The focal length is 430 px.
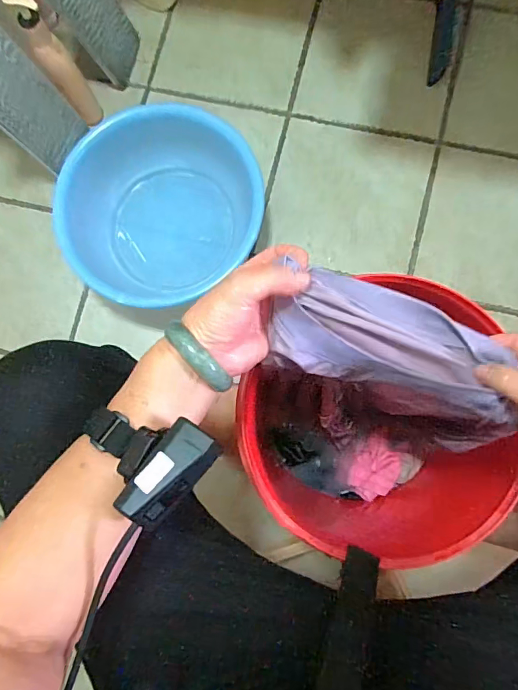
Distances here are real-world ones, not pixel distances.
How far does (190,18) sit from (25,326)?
0.75m

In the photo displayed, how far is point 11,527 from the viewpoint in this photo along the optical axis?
0.899ft

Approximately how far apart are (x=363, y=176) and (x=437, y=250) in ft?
0.68

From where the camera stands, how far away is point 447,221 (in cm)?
82.4

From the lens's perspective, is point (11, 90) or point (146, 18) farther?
point (146, 18)

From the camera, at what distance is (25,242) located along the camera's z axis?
87.9 centimetres

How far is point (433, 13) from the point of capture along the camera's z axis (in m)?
0.88

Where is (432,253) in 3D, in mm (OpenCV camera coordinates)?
(324, -170, 821)

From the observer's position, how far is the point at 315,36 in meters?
0.90

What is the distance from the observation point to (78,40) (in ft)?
2.66

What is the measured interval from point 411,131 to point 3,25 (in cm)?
73.2

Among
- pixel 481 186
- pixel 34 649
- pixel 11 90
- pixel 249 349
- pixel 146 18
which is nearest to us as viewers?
pixel 34 649

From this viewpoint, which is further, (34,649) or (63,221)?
(63,221)

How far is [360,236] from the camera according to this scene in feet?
2.77

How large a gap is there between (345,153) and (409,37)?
0.27 meters

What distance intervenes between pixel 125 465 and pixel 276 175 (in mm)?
729

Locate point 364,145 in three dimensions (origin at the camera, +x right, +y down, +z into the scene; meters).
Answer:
(0.211, -0.398, 0.878)

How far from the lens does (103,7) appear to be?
2.751ft

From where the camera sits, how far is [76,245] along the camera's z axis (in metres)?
0.77

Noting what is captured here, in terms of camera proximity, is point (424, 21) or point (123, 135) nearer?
point (123, 135)

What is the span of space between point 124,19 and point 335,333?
2.931ft

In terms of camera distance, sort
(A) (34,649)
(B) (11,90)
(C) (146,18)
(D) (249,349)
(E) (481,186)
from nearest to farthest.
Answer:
1. (A) (34,649)
2. (D) (249,349)
3. (B) (11,90)
4. (E) (481,186)
5. (C) (146,18)

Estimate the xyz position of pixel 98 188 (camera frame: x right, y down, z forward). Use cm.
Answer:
(-29.1, -28.3, 79.2)
